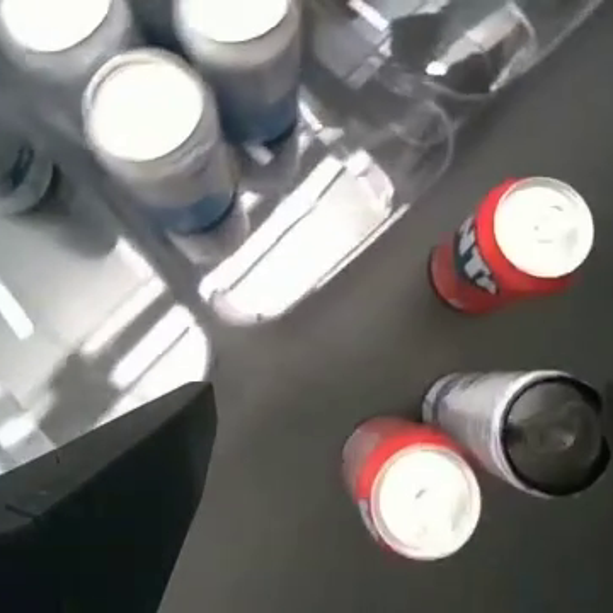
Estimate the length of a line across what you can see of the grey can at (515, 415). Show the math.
Physical size ≈ 5.1 cm
Opposite edges: (515, 373), (515, 486)
Size in pixels = 486 - 373 = 113 px
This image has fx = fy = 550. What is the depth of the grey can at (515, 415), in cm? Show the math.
Depth = focal length × physical size / size in pixels = 550 × 5.1 / 113 = 24.8 cm
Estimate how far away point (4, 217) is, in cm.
37.6
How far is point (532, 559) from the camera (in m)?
0.401
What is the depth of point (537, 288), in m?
0.301
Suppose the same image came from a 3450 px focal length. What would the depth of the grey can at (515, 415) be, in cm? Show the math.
Depth = focal length × physical size / size in pixels = 3450 × 5.1 / 113 = 155.7 cm
